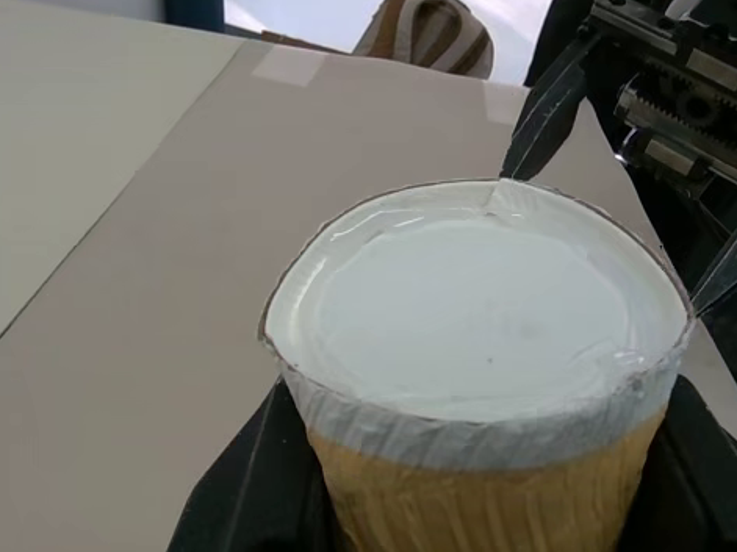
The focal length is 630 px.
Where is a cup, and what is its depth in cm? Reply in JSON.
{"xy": [476, 336], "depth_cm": 6.7}
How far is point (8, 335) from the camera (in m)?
0.289
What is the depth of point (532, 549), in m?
0.063
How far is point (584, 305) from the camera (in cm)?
7.2
